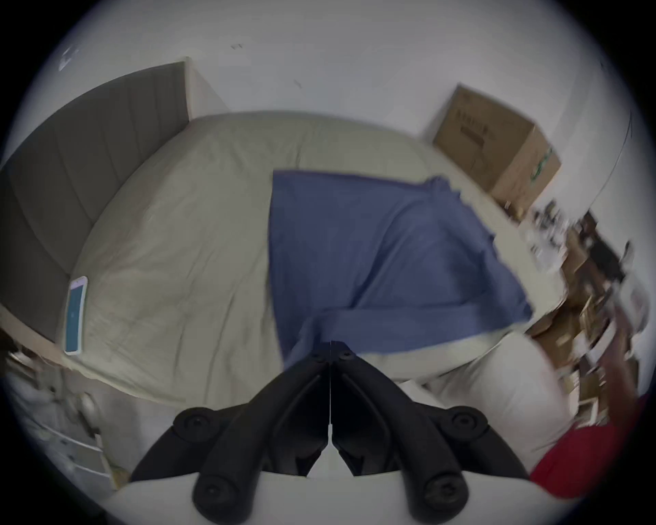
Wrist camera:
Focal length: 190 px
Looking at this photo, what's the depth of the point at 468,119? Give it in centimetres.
around 70.9cm

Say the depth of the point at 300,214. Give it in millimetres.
around 312mm

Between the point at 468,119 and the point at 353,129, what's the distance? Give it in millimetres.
around 792mm

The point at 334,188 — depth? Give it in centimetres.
around 36.1cm

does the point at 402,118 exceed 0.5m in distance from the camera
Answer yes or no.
yes

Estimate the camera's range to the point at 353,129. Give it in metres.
around 0.590m

